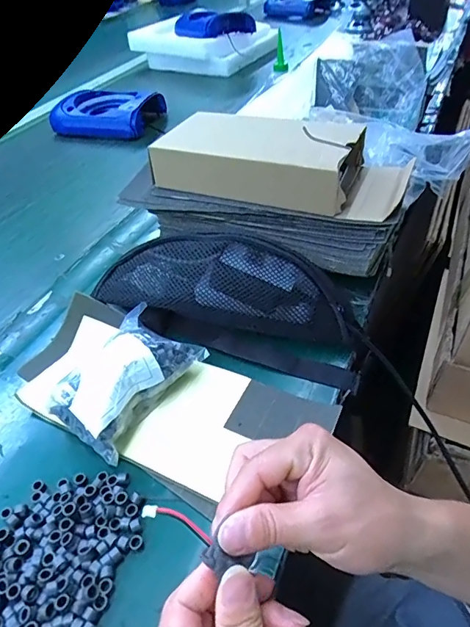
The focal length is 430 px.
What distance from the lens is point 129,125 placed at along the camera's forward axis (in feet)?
2.843

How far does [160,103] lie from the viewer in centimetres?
93.7

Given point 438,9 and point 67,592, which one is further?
point 438,9

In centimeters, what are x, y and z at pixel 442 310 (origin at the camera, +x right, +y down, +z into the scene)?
(30.8, -0.5, 64.4)

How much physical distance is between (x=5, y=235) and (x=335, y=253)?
50.0cm

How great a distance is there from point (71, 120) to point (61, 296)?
0.523m

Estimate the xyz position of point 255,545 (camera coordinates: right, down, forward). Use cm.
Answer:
(1.1, 12.0, 22.4)

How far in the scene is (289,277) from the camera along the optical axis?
43.8 cm

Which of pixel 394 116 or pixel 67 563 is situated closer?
pixel 67 563

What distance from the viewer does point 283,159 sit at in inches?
19.64

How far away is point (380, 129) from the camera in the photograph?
0.570 metres

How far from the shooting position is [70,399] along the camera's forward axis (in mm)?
381

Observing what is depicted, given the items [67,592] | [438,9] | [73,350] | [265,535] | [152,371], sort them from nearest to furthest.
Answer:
[265,535] < [67,592] < [152,371] < [73,350] < [438,9]

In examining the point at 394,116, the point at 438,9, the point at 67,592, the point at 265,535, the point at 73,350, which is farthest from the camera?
the point at 438,9

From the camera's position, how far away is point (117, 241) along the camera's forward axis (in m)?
0.632

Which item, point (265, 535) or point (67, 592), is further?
point (67, 592)

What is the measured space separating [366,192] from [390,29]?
814 millimetres

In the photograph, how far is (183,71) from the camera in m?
1.164

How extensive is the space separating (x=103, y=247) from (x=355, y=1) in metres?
1.186

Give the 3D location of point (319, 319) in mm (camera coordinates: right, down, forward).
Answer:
(85, 6, 441)

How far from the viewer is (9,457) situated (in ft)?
1.312

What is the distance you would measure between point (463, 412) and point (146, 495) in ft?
1.438

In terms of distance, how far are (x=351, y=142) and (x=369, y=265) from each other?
137 millimetres
